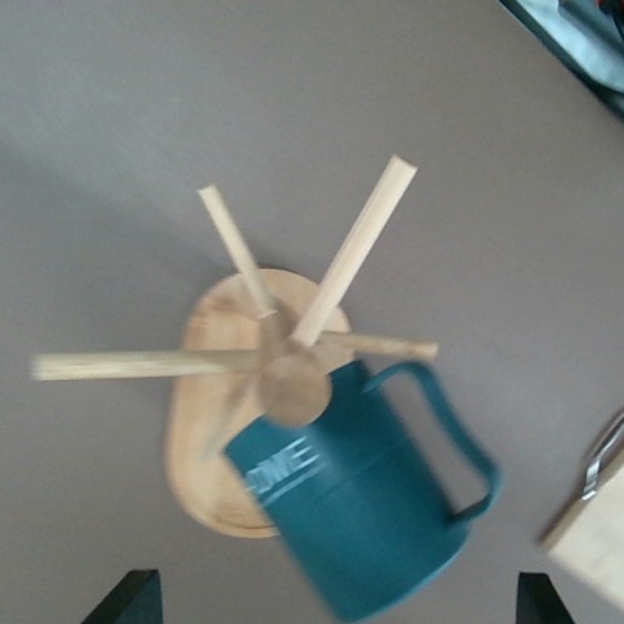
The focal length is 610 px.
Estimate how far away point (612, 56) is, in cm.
48.4
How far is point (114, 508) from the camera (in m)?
0.483
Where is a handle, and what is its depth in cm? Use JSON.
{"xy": [422, 374], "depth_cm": 27.0}
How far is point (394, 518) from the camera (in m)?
0.250
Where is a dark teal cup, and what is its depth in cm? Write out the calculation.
Position in the image: (352, 497)
Edge pixels: (285, 539), (459, 422)
Apparent size = sqrt((459 - 285)^2 + (539 - 422)^2) = 210 px
True size: about 9.3 cm
Distance = focal length * true size / apparent size = 610 * 9.3 / 210 = 27.0 cm
